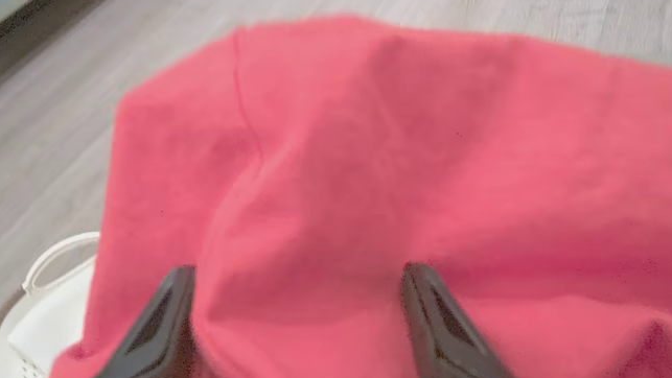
By what amount is pixel (x=638, y=18) deeper than the white basket at (x=43, y=332) (metres)? Answer in JSON.
Answer: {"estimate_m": 0.363}
Judging by depth only, is pixel (x=202, y=6) nearer to the viewer than pixel (x=514, y=95)? Answer in JSON.
Answer: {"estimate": false}
Pixel (x=32, y=88) is how far from the camera (metres)? Answer in JSON.
Answer: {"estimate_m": 1.378}
dist pixel (x=9, y=311) to the white basket at (x=43, y=332) (metres)? Answer in JSON.
Answer: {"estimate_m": 0.045}
Tell me if pixel (x=449, y=128) is farther away than pixel (x=9, y=311). Answer in JSON.
Answer: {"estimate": false}
For this image, determine the depth of pixel (x=96, y=48). In metres, please. Answer in JSON.
Answer: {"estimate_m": 1.454}
